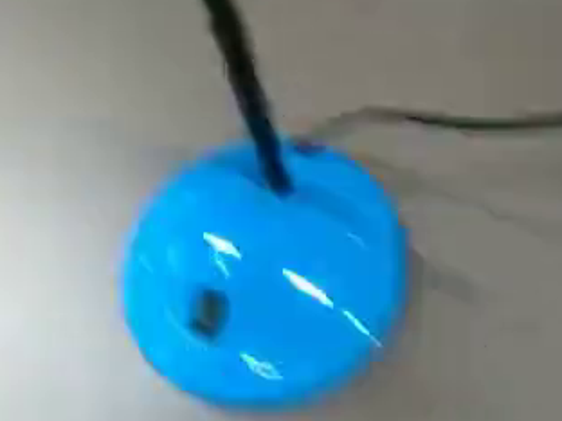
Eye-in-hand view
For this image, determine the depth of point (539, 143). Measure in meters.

0.360 meters.

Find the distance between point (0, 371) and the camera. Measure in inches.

14.5 inches.

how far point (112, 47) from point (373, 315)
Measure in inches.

9.2 inches.

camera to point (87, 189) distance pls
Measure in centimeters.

40.4 centimeters.

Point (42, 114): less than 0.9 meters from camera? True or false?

True.

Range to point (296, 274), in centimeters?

33.1 centimeters.

